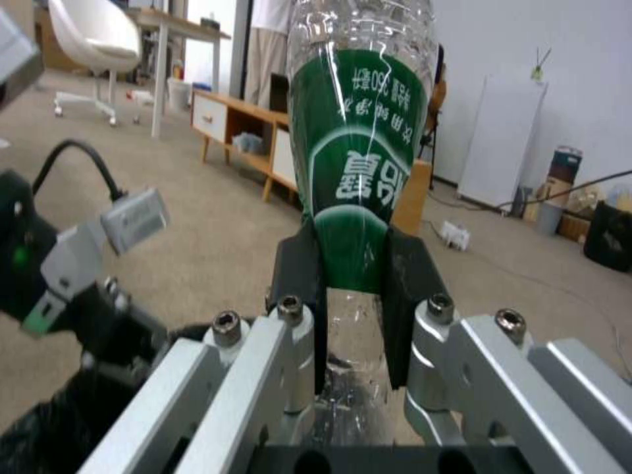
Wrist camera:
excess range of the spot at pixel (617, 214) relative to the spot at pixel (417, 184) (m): 1.09
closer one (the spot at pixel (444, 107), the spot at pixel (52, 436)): spot at pixel (52, 436)
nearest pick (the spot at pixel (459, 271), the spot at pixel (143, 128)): spot at pixel (459, 271)
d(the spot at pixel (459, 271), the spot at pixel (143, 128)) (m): 2.64
